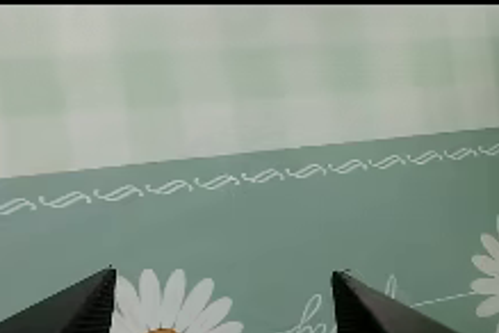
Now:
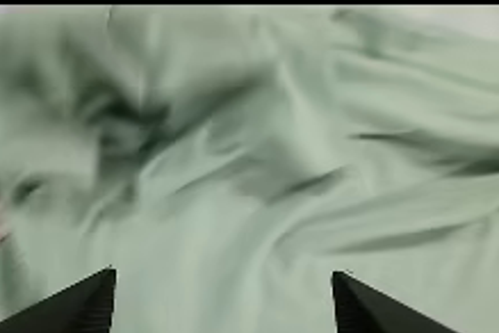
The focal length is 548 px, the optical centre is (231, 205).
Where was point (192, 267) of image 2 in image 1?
[150, 76]
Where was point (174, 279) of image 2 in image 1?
[134, 87]
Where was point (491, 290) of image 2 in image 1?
[477, 83]
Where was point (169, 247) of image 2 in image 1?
[124, 59]
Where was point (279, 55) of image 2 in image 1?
out of view
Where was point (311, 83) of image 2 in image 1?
out of view
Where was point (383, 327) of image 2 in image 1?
on the gripper
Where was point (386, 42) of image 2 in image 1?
out of view
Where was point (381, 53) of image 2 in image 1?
out of view
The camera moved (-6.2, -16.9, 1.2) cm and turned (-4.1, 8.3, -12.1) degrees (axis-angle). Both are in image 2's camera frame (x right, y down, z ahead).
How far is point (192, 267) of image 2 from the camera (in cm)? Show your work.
Match in image 1: (150, 76)
Lens distortion: small
Corrected for the turn = (150, 76) rotated by (4.1, -8.3, 12.1) degrees = (100, 6)
Parallax in y = 6 − 267 = -261 px
Pixels from centre = 6 − 205 = -199 px
Depth = (focal length × move down − pixels from centre × move ahead) / parallax = (548 × (-16.9) − (-199) × 1.2) / (-261) = (-9261.2 − (-238.8)) / (-261) = -9022.4 / (-261) = 34.6 cm
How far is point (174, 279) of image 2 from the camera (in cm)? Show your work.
Match in image 1: (134, 87)
Lens distortion: small
Corrected for the turn = (134, 87) rotated by (4.1, -8.3, 12.1) degrees = (80, 13)
Parallax in y = 13 − 279 = -266 px
Pixels from centre = 13 − 205 = -192 px
Depth = (focal length × move down − pixels from centre × move ahead) / parallax = (548 × (-16.9) − (-192) × 1.2) / (-266) = (-9261.2 − (-230.4)) / (-266) = -9030.8 / (-266) = 34.0 cm
